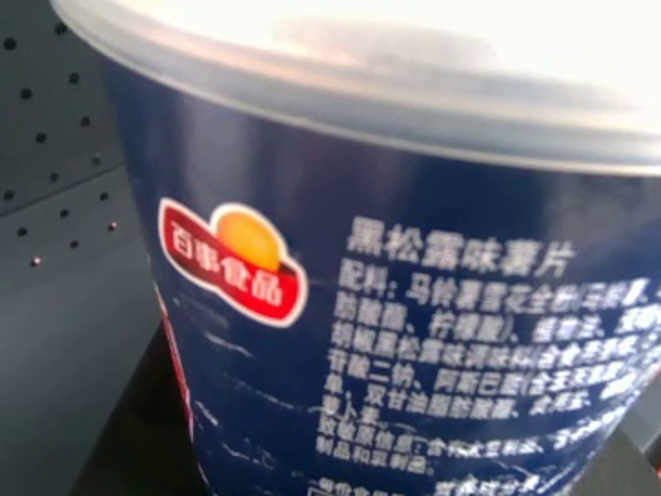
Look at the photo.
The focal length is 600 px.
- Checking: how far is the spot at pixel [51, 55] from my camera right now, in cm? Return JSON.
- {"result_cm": 27.2}
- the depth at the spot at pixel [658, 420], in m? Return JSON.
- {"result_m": 0.333}
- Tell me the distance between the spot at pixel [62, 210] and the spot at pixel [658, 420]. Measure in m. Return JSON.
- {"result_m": 0.351}
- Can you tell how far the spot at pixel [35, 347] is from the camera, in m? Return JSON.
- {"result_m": 0.313}
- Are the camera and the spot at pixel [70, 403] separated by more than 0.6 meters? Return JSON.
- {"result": false}
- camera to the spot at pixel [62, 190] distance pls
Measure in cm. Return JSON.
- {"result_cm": 31.6}
